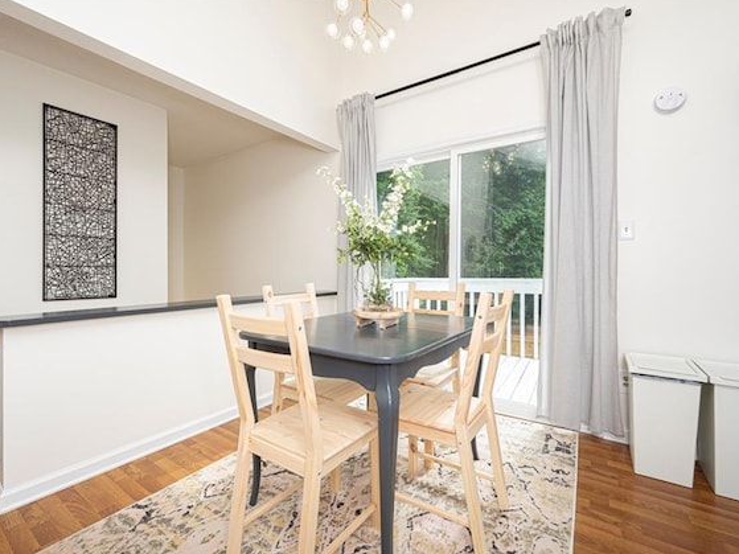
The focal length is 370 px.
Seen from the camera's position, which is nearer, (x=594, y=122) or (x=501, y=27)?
(x=594, y=122)

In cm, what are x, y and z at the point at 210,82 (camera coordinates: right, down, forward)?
(-101, -124, 227)

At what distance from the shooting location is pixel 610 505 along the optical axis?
168 cm

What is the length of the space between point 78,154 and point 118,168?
0.29 metres

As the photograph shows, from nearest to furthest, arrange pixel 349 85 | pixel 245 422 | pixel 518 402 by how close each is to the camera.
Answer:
1. pixel 245 422
2. pixel 518 402
3. pixel 349 85

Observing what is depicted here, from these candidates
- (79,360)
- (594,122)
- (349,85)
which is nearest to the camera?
(79,360)

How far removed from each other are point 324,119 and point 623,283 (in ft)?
8.77

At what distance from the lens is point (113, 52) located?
5.93 feet

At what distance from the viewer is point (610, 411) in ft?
7.42

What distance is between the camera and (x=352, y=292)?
10.9 ft

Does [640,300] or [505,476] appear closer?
[505,476]

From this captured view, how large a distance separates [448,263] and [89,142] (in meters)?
2.94

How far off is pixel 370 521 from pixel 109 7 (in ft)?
8.84

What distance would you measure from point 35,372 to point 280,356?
53.9 inches

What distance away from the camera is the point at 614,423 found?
2.25 m

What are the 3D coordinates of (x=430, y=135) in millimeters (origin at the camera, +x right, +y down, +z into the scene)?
(491, -1164, 3013)

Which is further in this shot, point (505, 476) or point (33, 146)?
point (33, 146)

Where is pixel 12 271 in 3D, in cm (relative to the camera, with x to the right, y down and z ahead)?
(-239, -4, 234)

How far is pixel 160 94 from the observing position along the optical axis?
115 inches

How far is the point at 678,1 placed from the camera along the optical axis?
2.14 metres

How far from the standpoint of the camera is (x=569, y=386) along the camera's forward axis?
92.7 inches

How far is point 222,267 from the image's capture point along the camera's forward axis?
463 centimetres

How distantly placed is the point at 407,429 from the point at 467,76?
8.50ft
